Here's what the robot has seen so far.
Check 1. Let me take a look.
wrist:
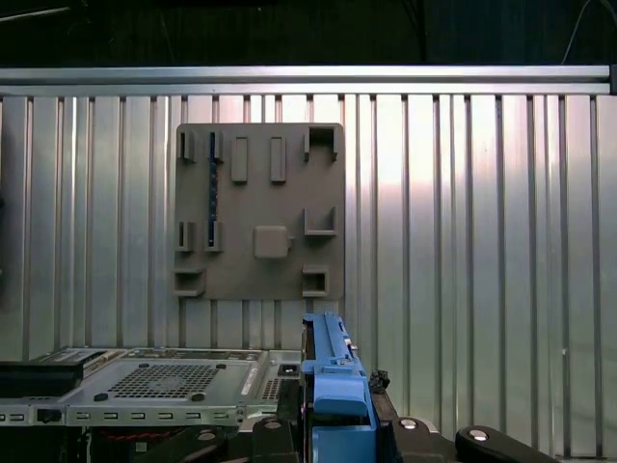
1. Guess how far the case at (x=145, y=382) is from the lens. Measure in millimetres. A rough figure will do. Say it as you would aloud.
Three hundred fifty millimetres.
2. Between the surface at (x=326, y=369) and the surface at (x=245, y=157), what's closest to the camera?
The surface at (x=326, y=369).
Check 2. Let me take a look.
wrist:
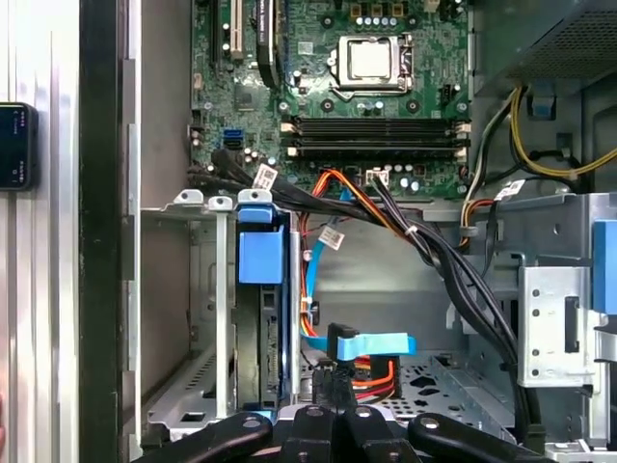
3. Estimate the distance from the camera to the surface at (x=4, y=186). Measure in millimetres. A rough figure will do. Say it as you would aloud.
Three hundred forty millimetres.
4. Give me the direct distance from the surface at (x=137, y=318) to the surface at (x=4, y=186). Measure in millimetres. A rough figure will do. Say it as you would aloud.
Two hundred sixty-one millimetres.
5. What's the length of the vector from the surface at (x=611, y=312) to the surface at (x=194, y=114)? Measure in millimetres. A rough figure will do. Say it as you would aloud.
Three hundred nineteen millimetres.
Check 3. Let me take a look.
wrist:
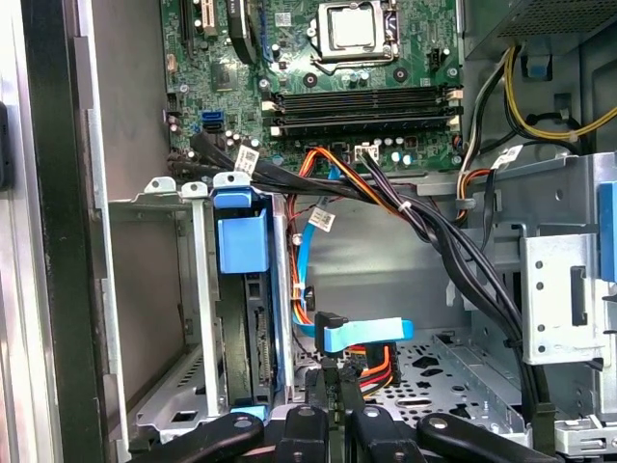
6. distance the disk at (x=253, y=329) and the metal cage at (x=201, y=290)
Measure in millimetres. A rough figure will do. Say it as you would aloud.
Thirty-two millimetres.
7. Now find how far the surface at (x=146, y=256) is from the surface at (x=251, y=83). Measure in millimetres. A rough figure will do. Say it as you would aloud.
One hundred sixty-two millimetres.
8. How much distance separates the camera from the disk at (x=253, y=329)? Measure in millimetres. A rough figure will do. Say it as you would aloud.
One hundred eighty-eight millimetres.
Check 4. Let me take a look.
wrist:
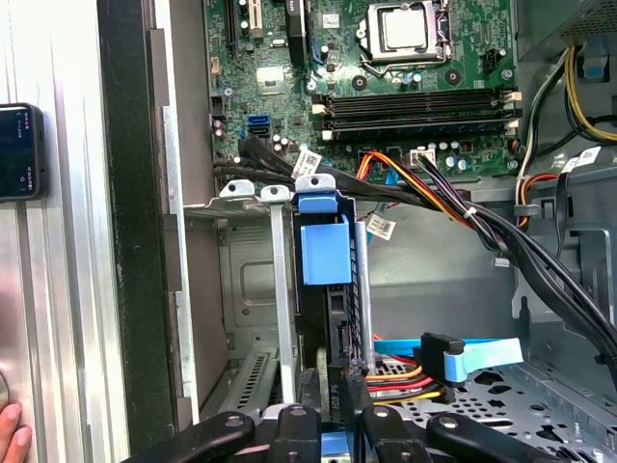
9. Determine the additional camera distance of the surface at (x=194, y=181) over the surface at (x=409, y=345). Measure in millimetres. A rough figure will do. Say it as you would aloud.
Forty-five millimetres.
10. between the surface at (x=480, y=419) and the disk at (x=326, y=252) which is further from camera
The surface at (x=480, y=419).
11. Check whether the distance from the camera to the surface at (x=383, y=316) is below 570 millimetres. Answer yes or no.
Yes.
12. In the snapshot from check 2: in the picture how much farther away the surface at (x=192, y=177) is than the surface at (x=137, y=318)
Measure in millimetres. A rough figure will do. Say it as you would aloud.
One hundred seventeen millimetres.
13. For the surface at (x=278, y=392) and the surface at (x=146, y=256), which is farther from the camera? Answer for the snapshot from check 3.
The surface at (x=146, y=256).
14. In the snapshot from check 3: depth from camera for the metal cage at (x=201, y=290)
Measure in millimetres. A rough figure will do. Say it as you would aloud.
One hundred eighty-five millimetres.
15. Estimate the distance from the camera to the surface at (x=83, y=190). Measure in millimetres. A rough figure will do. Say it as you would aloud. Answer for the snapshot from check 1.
Four hundred seventy-six millimetres.
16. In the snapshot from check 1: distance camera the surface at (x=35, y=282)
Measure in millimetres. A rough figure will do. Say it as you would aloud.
Four hundred seventy-four millimetres.
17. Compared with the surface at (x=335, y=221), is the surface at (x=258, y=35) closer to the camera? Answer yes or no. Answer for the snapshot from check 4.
No.
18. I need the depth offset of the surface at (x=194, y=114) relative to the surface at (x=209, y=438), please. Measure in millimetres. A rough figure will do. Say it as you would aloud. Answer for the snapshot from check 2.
Two hundred twenty-nine millimetres.
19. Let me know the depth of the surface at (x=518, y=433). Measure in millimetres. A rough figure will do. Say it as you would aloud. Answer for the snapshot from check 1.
Four hundred sixty-six millimetres.
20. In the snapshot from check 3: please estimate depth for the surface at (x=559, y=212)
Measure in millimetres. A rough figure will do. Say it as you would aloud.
Two hundred millimetres.
